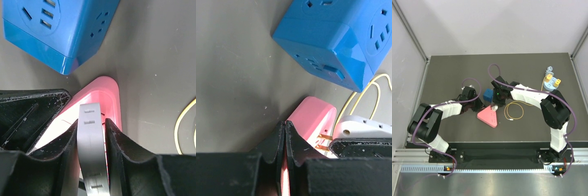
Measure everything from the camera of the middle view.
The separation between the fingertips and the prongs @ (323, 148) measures 51 millimeters.
